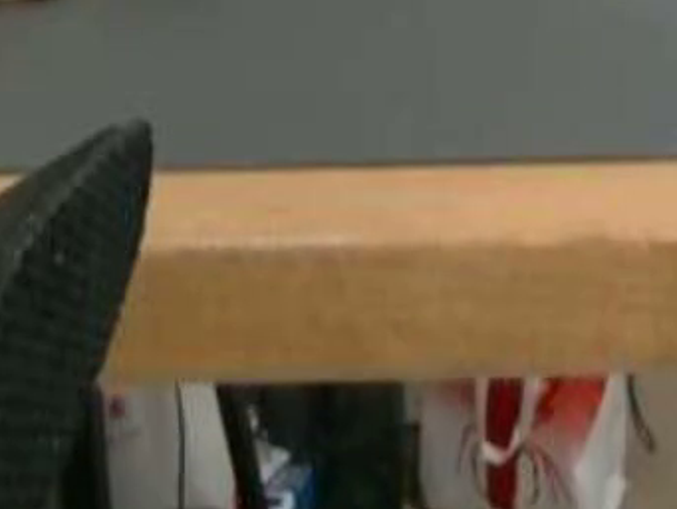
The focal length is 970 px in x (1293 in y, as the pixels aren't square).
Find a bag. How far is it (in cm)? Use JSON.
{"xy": [521, 452], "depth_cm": 138.4}
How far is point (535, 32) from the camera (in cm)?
34.1
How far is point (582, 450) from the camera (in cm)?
135.9
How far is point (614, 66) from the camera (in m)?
0.297
